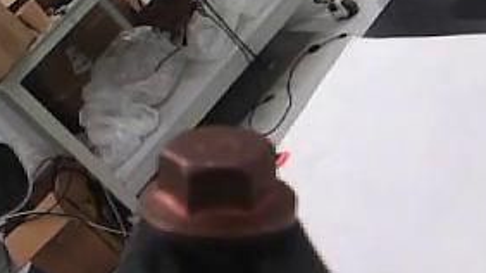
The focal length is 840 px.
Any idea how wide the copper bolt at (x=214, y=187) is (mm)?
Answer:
16
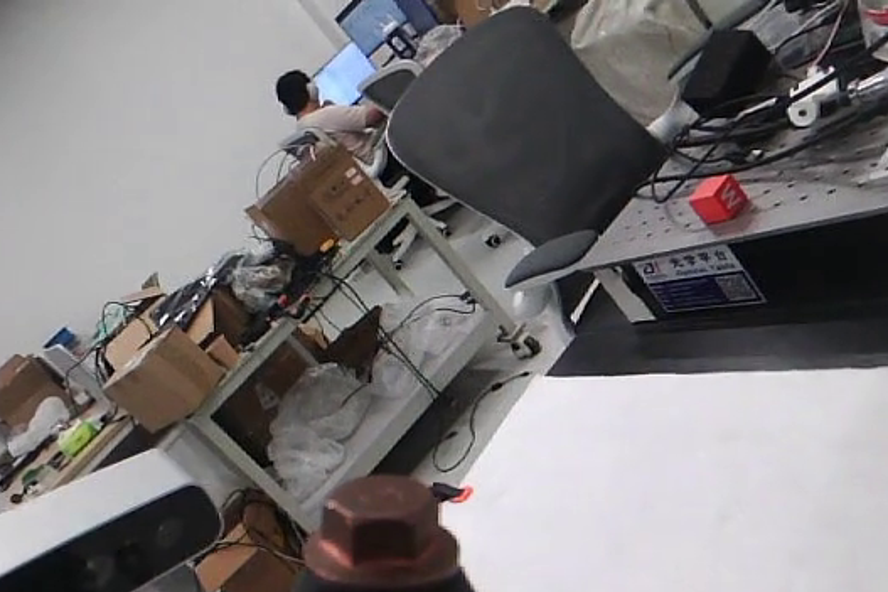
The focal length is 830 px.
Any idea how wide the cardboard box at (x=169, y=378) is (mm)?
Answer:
327
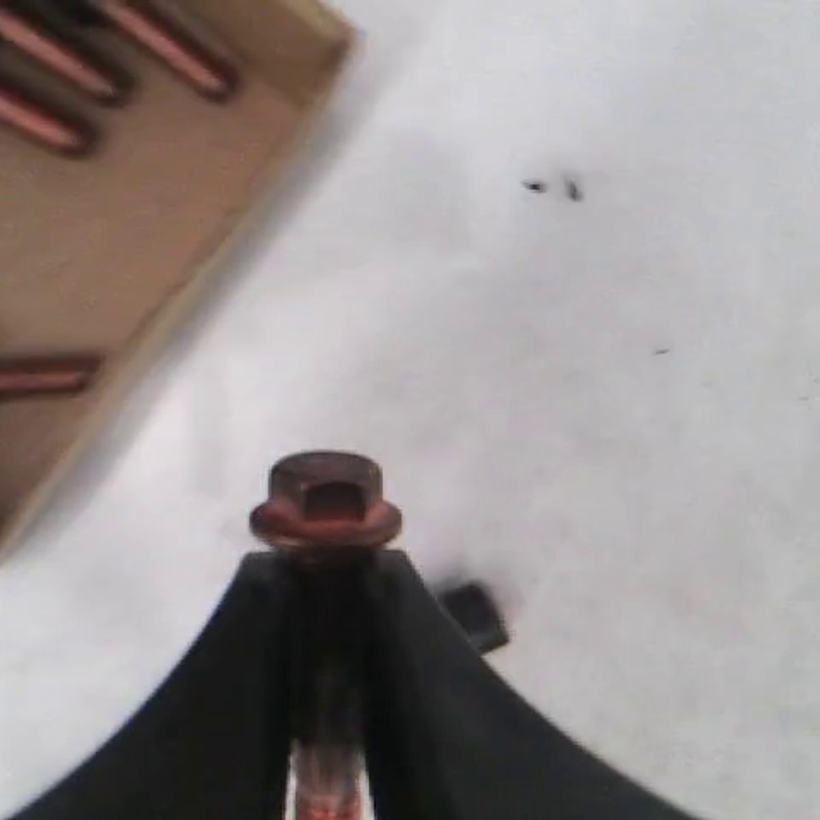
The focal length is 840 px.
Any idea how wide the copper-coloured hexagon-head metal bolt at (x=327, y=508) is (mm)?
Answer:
16
